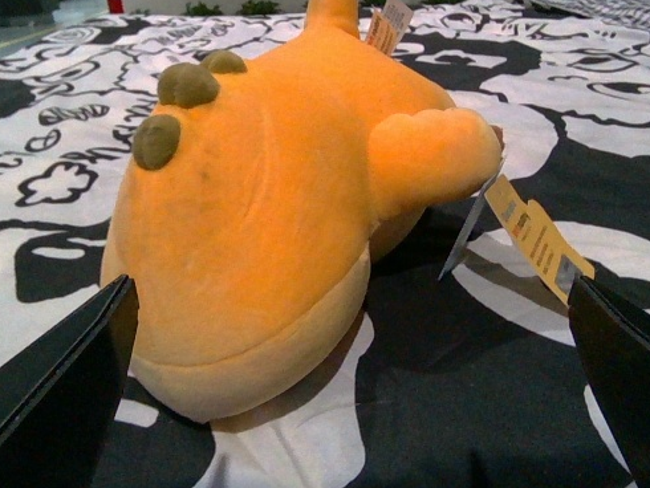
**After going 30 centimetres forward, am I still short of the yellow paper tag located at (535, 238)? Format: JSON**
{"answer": false}

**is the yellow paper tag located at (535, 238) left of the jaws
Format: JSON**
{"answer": false}

